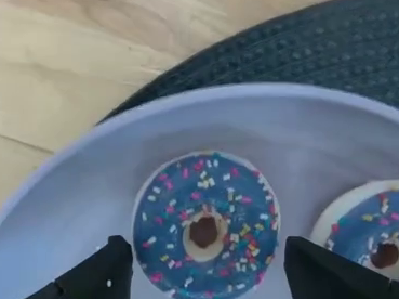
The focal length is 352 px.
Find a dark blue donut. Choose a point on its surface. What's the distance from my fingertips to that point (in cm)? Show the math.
Where the fingertips would meet: pixel (208, 249), depth ≈ 10.9 cm
Dark blue donut: pixel (205, 227), depth ≈ 10.3 cm
Forward = object depth - fingertip depth = 10.3 - 10.9 = -0.6 cm
Right of the fingertips ≈ -0.1 cm
Down from the fingertips ≈ -0.7 cm
Distance = √(forward² + right² + down²) = √((-0.6)² + (-0.1)² + (-0.7)²) = 0.9 cm
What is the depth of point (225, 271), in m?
0.104
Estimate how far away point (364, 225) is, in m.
0.100
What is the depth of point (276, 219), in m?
0.101
